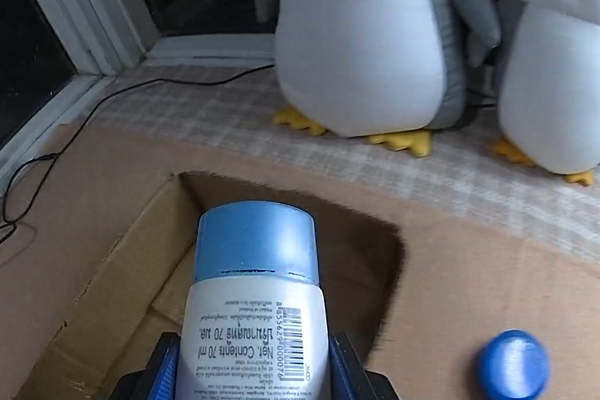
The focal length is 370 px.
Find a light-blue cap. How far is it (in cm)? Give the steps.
Pixel: (249, 237)
Opposite edges: (197, 240), (315, 243)
Size in pixels = sqrt((315 - 197)**2 + (243 - 240)**2) = 118 px
Real size ~ 3.9 cm
Distance from the camera = focal length * real size / size in pixels = 370 * 3.9 / 118 = 12.2 cm
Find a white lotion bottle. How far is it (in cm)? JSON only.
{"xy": [252, 396], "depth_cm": 9.3}
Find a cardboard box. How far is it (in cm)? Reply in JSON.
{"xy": [136, 296], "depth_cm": 25.5}
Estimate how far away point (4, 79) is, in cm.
42.8
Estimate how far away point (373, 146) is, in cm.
31.4
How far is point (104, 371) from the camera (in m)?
0.245
